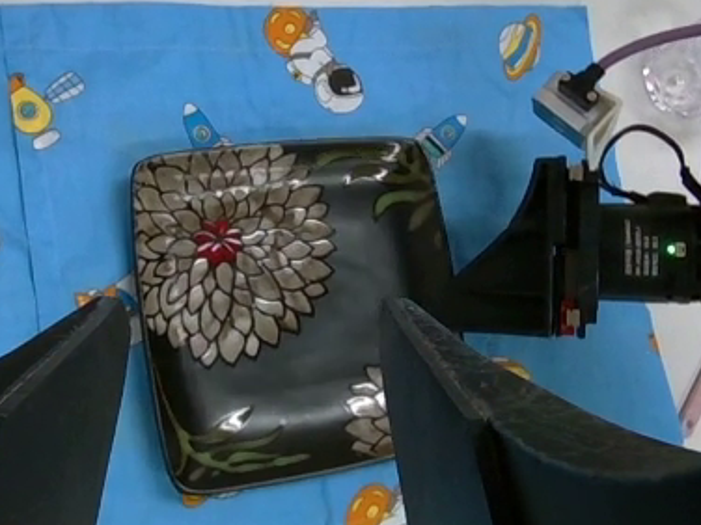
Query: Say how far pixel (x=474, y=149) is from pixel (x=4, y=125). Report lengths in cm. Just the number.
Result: 31.1
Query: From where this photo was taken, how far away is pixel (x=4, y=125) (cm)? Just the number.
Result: 39.1
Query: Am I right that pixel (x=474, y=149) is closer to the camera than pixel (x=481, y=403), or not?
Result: nope
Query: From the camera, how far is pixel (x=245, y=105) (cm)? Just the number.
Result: 45.4
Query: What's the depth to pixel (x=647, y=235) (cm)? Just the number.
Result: 40.2
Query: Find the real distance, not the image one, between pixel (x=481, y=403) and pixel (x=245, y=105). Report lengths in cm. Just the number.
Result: 39.1
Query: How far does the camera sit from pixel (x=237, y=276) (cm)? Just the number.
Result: 43.1
